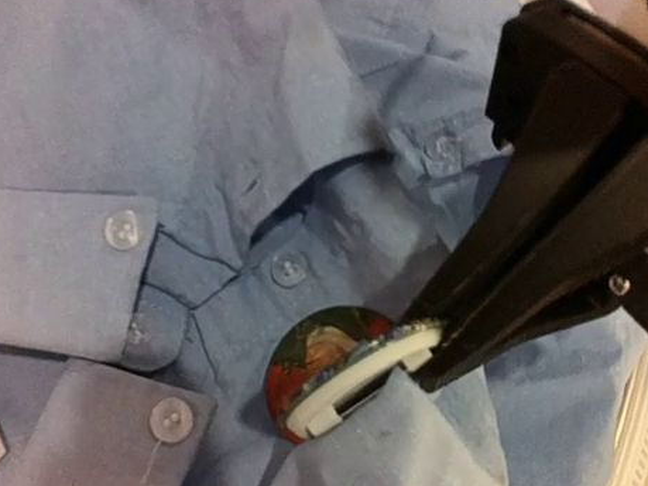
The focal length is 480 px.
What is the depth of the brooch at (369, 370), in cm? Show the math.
Actual span: about 3.6 cm
Edges: (288, 428), (438, 322)
Span in the image = sqrt((438 - 288)^2 + (428 - 322)^2) = 184 px
Depth = focal length * actual span / span in the image = 480 * 3.6 / 184 = 9.4 cm
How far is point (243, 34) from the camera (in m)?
0.143
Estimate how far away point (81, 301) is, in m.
0.114
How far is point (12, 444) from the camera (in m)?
0.116
